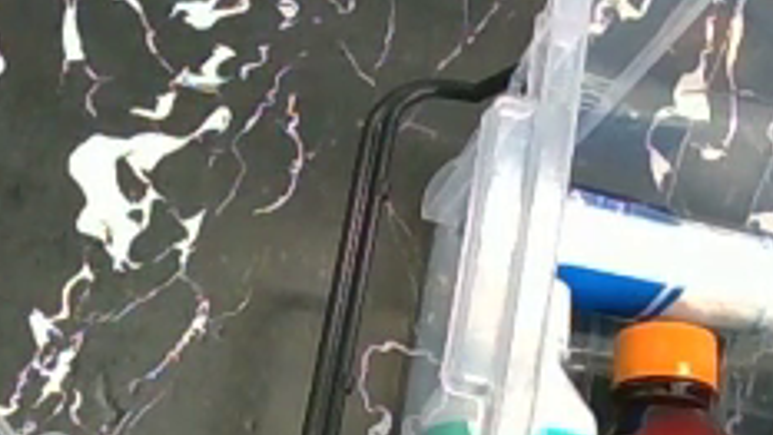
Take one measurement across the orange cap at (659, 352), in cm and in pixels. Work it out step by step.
Physical size ≈ 2.8 cm
Opposite edges: (615, 351), (717, 354)
Apparent size = √((717 - 615)² + (354 - 351)²) = 102 px
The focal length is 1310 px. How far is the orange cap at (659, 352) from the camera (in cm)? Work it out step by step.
Distance from the camera = focal length × physical size / apparent size = 1310 × 2.8 / 102 = 36.0 cm
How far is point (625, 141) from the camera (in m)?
0.363
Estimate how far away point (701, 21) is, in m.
0.300
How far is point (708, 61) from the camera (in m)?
0.316
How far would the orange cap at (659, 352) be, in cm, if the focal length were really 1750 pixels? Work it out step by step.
Distance from the camera = focal length × physical size / apparent size = 1750 × 2.8 / 102 = 48.0 cm
